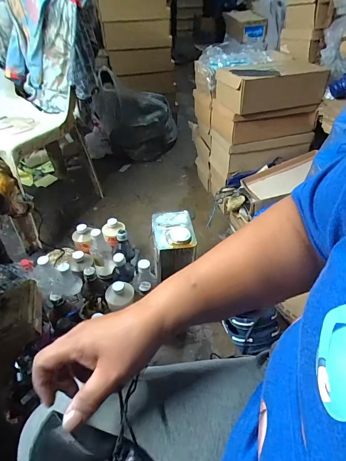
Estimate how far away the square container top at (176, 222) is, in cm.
84.1
